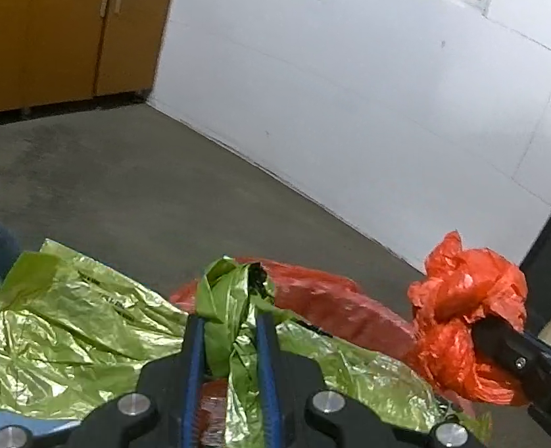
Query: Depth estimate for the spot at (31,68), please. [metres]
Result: Roughly 1.417 metres from the viewpoint.
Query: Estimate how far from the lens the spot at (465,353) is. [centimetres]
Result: Approximately 17.6 centimetres.
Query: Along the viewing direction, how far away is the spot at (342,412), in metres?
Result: That's 0.073 metres.
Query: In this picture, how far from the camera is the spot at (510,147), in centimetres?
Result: I'd estimate 116.9 centimetres.
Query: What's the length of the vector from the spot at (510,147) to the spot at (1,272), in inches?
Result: Roughly 56.0 inches.
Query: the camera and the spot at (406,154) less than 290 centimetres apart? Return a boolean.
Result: True
